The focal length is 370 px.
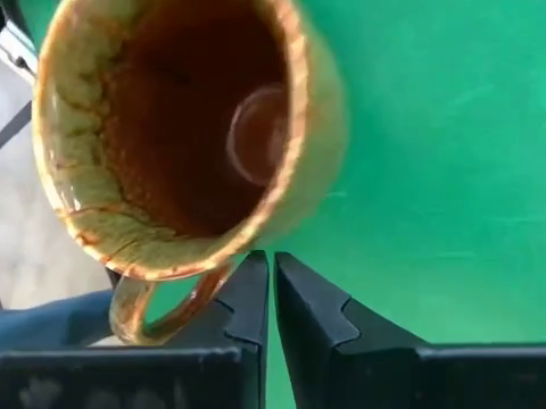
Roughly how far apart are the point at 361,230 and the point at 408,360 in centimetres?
16.5

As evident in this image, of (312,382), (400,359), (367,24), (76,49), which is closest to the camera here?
(400,359)

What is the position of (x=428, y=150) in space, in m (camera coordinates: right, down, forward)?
(0.078, -0.027, 0.192)

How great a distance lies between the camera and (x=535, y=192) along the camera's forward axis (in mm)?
175

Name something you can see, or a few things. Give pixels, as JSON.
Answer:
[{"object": "handle", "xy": [149, 309]}]

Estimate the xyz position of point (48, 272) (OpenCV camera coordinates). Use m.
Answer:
(-0.793, 0.239, 1.241)

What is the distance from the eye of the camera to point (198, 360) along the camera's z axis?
33mm

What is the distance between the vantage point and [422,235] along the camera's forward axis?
194mm

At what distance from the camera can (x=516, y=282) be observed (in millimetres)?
179

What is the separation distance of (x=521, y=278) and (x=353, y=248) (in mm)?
77

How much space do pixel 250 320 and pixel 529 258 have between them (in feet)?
0.543

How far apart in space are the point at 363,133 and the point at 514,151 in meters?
0.069

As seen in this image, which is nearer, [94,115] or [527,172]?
[94,115]

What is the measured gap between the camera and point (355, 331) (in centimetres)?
6.3

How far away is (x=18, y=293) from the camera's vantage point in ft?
4.317

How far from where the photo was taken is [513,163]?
178mm

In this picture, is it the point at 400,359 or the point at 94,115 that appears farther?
the point at 94,115

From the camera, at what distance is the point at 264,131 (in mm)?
179
